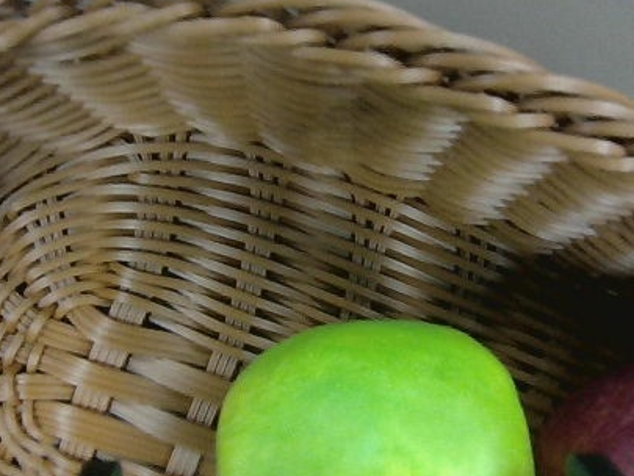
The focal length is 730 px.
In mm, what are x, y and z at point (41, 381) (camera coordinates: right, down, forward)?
(-83, 43, 219)

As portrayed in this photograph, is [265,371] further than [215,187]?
No

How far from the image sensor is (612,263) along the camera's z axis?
205mm

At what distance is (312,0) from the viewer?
0.493 ft

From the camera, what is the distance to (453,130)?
0.561 feet

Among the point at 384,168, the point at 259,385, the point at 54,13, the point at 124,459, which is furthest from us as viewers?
the point at 124,459

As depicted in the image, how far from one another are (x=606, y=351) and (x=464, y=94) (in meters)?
0.11

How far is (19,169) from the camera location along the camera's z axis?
0.20m

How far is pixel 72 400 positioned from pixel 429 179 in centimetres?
12.6

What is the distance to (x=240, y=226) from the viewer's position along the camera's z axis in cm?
21.7

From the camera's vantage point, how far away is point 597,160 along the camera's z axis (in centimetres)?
15.8

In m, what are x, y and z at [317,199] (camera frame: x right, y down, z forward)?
(0.000, -0.011, 0.215)

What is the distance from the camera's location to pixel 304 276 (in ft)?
0.71

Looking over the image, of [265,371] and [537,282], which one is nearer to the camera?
[265,371]

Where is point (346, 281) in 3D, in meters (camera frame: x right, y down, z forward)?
(0.009, 0.013, 0.218)

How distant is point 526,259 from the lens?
8.54 inches

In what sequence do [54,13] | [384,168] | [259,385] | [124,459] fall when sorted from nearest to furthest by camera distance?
[54,13] < [259,385] < [384,168] < [124,459]

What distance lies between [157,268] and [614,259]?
129 mm

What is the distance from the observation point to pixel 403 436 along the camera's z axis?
0.524 ft

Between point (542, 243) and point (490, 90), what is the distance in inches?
2.69

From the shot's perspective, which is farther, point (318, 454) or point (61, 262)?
point (61, 262)

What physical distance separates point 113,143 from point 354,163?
0.231ft

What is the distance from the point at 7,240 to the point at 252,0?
4.35 inches
